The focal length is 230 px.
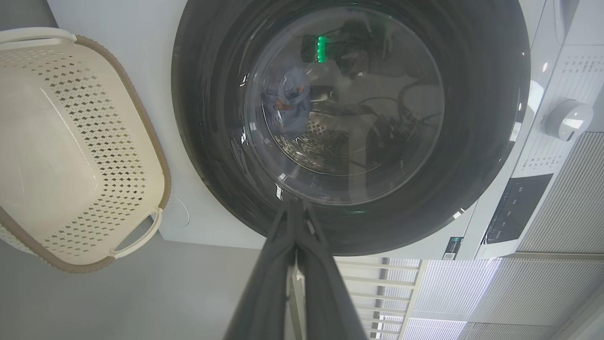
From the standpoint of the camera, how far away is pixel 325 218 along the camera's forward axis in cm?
39.4

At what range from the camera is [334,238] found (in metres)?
0.394

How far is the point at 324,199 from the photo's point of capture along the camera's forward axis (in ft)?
1.305
